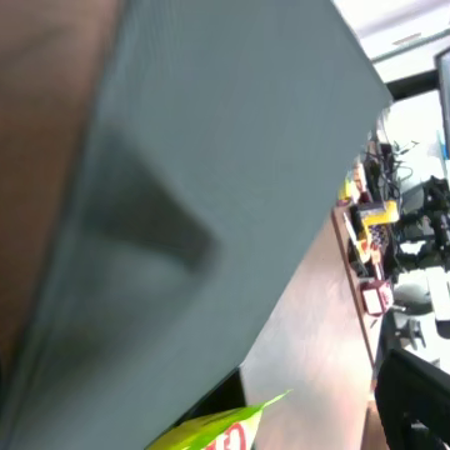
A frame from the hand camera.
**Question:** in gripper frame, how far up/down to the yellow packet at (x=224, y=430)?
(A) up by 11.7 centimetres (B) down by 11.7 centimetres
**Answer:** B

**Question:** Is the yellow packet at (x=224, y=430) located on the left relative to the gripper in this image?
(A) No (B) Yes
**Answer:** A

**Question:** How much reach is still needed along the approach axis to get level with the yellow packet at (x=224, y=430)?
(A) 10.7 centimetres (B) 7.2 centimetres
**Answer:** B

